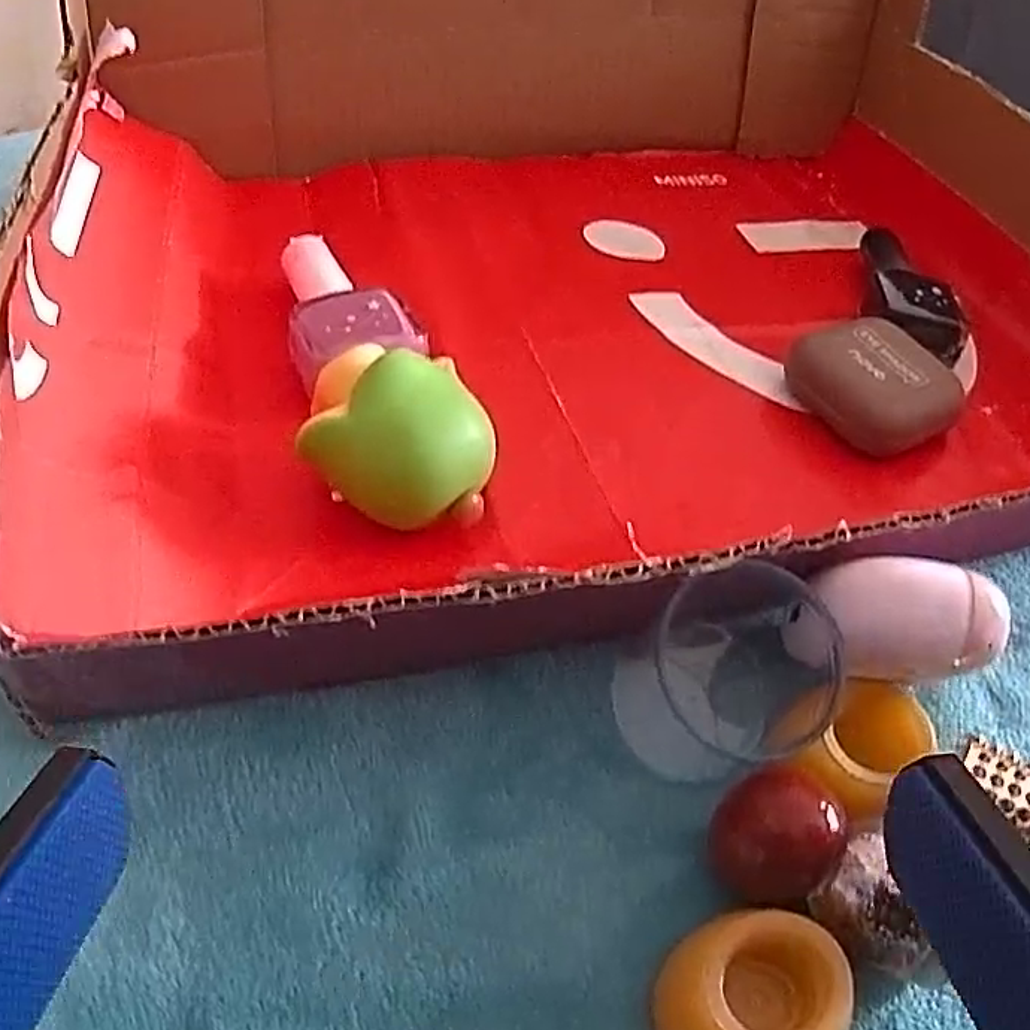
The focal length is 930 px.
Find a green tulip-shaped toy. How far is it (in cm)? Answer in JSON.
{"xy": [405, 444], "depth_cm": 20.7}
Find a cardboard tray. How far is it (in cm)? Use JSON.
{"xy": [421, 12], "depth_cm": 32.7}
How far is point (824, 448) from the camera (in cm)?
25.6
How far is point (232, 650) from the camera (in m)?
0.162
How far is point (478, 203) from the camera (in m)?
0.347
